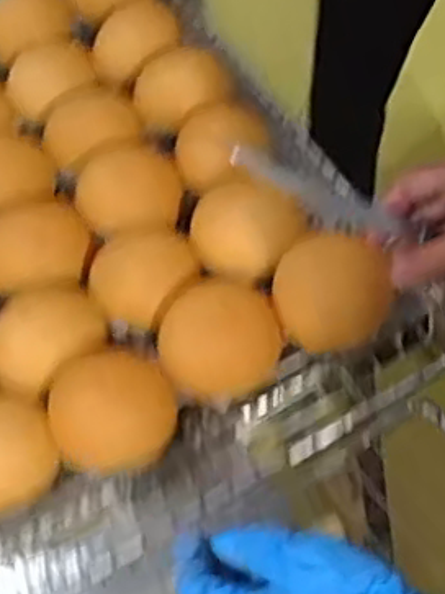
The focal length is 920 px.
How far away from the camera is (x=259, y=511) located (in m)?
0.566

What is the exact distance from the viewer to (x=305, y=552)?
450 mm

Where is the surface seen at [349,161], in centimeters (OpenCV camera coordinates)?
(18.9, -20.2, 135.0)

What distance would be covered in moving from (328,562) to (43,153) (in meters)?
0.455

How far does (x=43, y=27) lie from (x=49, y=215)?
214 millimetres

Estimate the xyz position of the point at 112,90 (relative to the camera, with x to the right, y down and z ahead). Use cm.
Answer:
(-8.9, -17.0, 77.2)

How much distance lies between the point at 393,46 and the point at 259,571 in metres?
0.891

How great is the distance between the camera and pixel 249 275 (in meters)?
0.656

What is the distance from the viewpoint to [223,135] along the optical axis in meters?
0.662

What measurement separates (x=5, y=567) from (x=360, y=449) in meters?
0.230

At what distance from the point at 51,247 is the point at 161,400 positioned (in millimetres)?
166

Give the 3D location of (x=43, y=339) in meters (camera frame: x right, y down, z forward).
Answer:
(-0.114, 0.027, 0.611)

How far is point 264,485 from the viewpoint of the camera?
573 millimetres

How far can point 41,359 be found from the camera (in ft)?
1.995

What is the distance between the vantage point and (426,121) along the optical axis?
6.160 ft

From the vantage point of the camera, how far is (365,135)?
1309 millimetres

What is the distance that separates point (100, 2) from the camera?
823 millimetres
